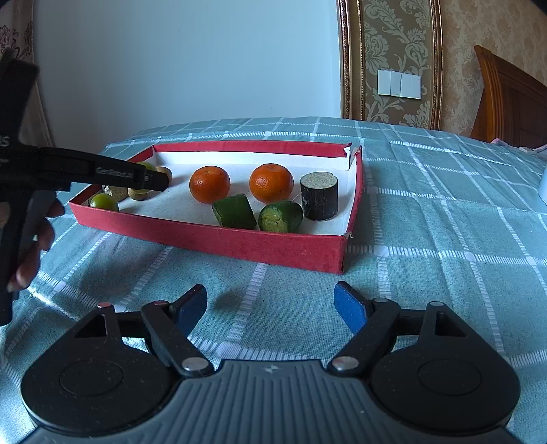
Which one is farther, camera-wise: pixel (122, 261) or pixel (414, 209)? Pixel (414, 209)
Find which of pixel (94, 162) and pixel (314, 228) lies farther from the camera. Pixel (314, 228)
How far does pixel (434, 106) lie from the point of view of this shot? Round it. 29 inches
